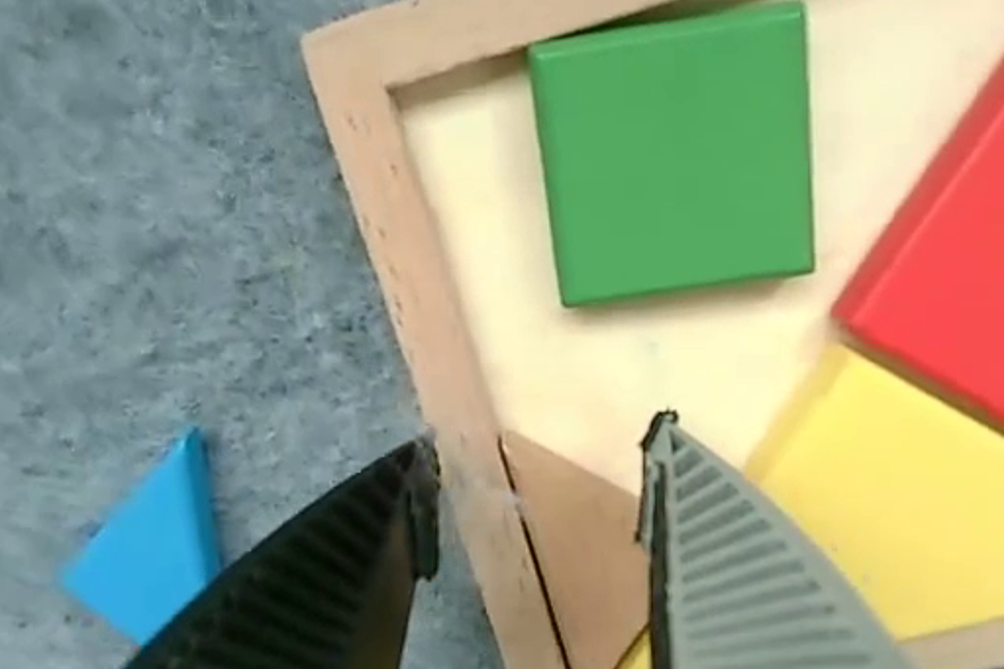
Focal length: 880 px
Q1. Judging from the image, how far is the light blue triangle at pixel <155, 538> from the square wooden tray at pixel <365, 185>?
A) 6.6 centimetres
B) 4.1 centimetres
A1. A

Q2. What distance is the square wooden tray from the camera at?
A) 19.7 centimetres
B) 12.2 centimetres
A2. B

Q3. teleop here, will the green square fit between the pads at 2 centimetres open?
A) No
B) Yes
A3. A

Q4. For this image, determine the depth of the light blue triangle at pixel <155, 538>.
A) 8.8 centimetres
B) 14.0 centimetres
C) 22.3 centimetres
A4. B

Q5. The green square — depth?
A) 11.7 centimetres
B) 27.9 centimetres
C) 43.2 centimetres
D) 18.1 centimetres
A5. A

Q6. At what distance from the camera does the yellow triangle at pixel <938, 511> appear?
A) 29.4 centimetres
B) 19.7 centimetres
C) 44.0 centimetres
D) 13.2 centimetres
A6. D

